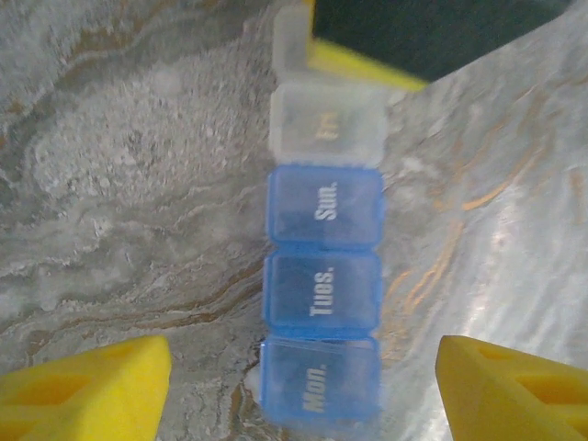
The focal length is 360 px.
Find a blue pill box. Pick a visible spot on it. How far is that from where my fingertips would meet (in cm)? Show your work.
Where the fingertips would meet: pixel (303, 356), depth ≈ 9.3 cm
Blue pill box: pixel (322, 207), depth ≈ 12.2 cm
Ahead = object depth - fingertip depth = 12.2 - 9.3 = 2.9 cm
Right of the fingertips ≈ 0.7 cm
Down from the fingertips ≈ -4.0 cm
Straight-line distance = sqrt(ahead^2 + right^2 + down^2) = sqrt(2.9^2 + 0.7^2 + (-4.0)^2) = 5.0 cm
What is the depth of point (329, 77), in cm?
13.0
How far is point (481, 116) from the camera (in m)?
0.151
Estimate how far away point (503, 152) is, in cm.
15.1
